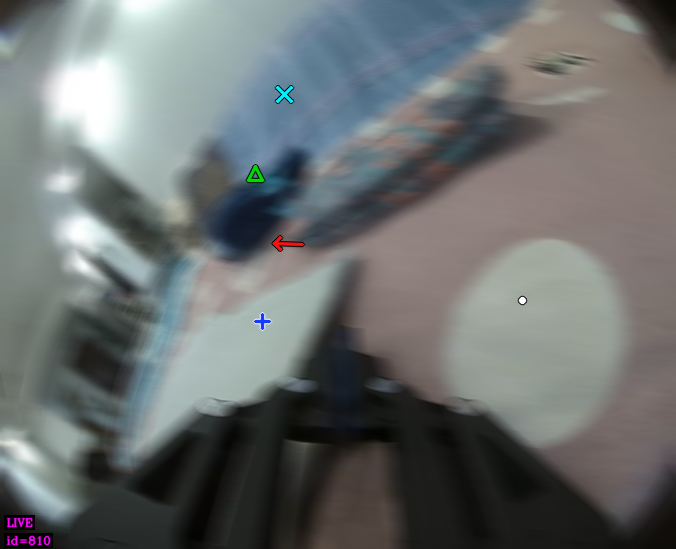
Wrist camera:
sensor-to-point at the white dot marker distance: 7.2 centimetres
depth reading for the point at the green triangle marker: 101.1 centimetres
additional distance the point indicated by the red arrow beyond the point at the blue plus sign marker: 13.4 centimetres
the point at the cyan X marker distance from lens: 80.1 centimetres
